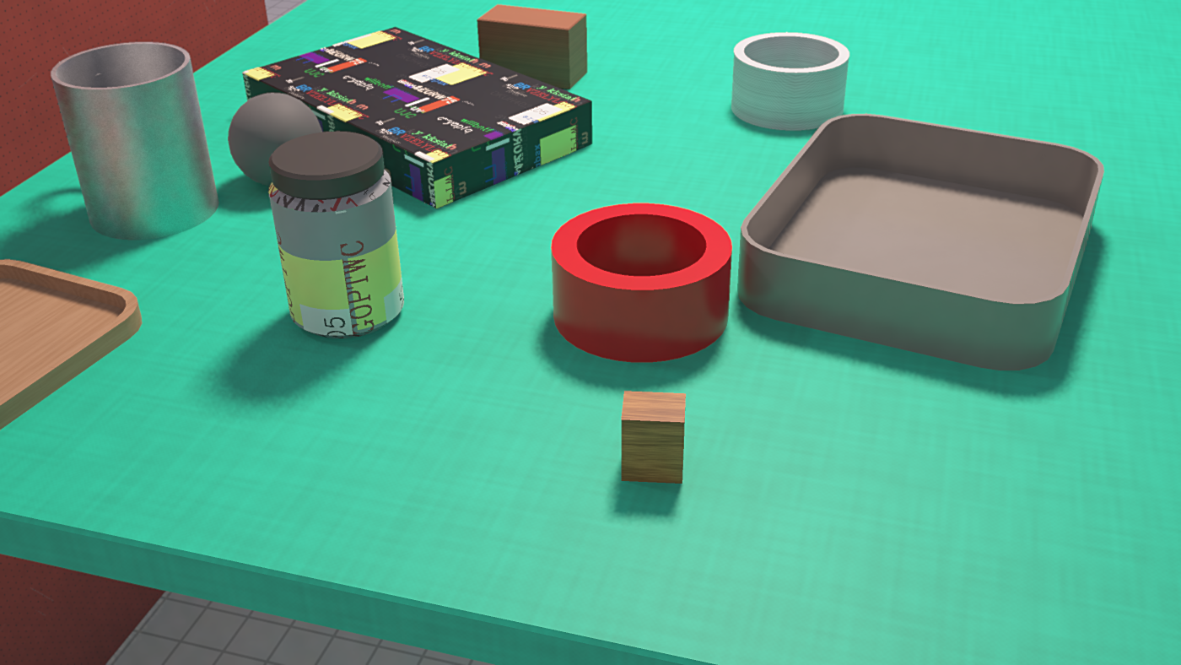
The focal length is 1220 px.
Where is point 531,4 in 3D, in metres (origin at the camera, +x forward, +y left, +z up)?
(1.243, 0.061, 0.334)

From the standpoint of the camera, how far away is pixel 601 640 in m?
0.519

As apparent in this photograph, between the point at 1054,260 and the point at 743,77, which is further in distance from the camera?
the point at 743,77

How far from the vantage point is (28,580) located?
1.313 m

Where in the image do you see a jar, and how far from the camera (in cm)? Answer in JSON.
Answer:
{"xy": [336, 234], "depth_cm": 67.7}

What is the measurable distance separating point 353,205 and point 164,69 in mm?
266

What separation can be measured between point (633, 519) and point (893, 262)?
296 mm

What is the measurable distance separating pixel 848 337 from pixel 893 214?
15.9 centimetres

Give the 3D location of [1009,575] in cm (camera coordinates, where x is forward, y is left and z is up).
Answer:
(54.8, -18.8, -10.9)

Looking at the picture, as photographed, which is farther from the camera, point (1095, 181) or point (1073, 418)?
point (1095, 181)

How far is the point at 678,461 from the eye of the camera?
0.597 meters

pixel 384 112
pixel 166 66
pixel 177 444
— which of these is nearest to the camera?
pixel 177 444

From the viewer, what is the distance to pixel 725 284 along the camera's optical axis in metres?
0.703

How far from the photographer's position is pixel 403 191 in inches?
34.72

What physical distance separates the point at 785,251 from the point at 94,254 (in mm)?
457

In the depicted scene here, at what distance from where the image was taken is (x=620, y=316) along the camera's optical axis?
68.0cm

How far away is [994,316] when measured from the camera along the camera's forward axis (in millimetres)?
666

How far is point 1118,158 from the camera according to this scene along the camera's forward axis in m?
0.914
